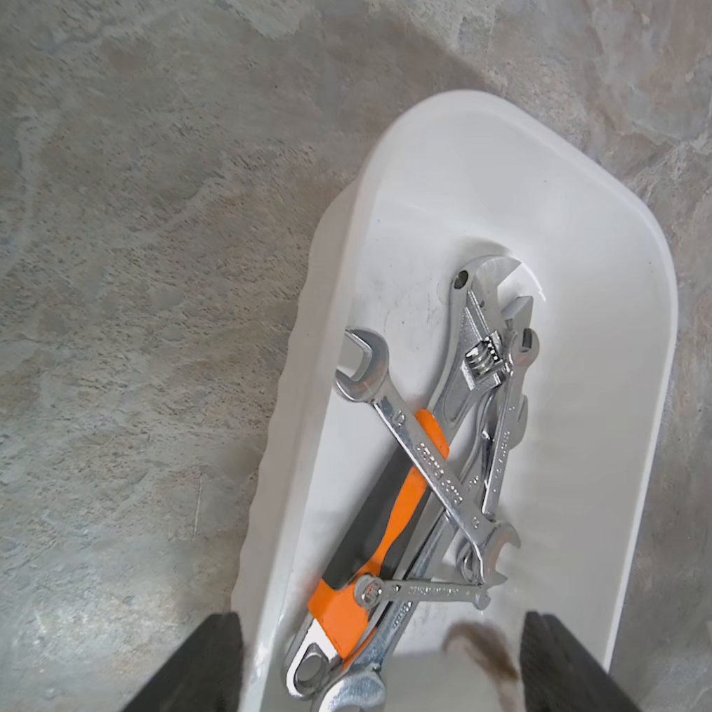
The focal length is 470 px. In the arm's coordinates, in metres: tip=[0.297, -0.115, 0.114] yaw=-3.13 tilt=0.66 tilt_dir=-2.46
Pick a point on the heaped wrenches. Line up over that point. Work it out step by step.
Heaped wrenches: pixel (423, 460)
Where the gripper would land: (249, 480)
Gap right in the image ≈ 0.070 m
Gap up in the image ≈ 0.000 m
Image right, in the arm's axes = (cos(yaw), sin(yaw)) = (cos(-3.13), sin(-3.13)) = (-1.000, -0.012)
Image up, in the arm's axes = (-sin(yaw), cos(yaw)) = (0.012, -1.000)
Move = gap right × image right + gap up × image up = 0.070 × (-1.000, -0.012) + 0.000 × (0.012, -1.000) = (-0.070, -0.001) m
Goal = tip + move = (0.297, -0.115) + (-0.070, -0.001) = (0.227, -0.116) m
Length of the move = √((-0.070)² + (-0.001)²) = 0.070 m
Lined up before the move (within 0.02 m)? 0.070 ≥ 0.02, so no
